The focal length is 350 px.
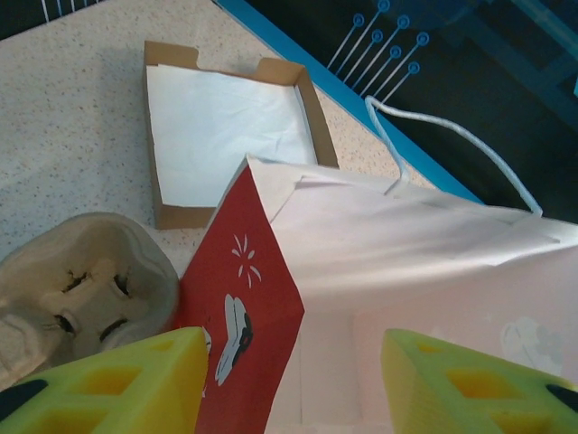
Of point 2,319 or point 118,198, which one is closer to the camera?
point 2,319

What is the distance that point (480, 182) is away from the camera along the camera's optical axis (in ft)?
1.967

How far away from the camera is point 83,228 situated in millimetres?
249

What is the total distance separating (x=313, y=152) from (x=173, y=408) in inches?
16.45

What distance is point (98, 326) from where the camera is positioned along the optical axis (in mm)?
258

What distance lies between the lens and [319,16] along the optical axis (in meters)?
0.553

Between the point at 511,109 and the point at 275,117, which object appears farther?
the point at 511,109

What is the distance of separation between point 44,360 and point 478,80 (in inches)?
22.83

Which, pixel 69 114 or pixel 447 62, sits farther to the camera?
pixel 447 62

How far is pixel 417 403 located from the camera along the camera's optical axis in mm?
69

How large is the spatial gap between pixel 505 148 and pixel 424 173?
12.4 cm

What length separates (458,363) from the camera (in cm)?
7.1

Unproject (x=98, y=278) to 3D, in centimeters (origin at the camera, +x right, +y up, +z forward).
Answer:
(-14.9, -4.9, 27.3)

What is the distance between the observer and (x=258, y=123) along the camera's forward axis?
1.473ft

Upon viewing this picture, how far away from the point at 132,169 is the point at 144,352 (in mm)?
343

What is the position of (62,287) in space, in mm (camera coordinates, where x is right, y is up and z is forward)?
(-169, -53, 259)

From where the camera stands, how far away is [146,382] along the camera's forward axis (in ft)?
0.209
